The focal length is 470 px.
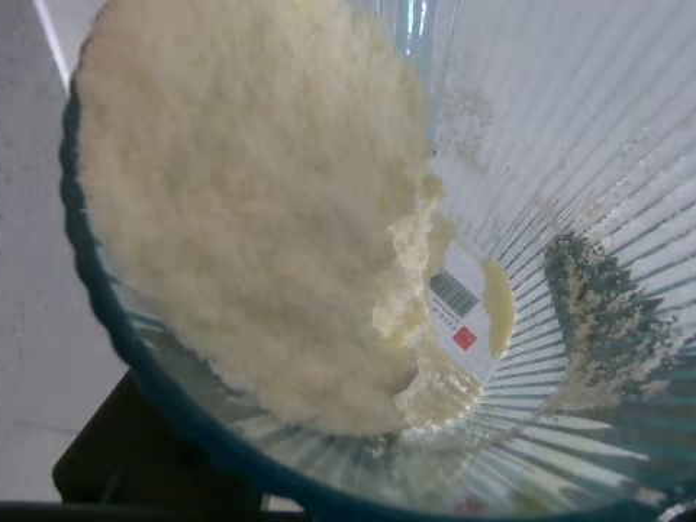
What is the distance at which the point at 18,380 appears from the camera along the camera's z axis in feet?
1.17

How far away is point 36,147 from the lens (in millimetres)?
276

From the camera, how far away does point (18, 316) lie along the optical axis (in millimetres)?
323

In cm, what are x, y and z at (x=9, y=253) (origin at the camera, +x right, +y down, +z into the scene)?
(-20.0, -0.5, 28.5)

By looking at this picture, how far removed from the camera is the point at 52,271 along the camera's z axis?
1.173 ft

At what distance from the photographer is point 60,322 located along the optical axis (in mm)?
405

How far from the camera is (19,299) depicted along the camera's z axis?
31.7cm

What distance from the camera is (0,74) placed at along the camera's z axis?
222 millimetres

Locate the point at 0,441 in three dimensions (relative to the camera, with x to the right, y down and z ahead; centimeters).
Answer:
(-26.0, 13.5, 35.9)

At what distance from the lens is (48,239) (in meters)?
0.33

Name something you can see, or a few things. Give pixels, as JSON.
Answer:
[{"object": "powder", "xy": [257, 218]}]
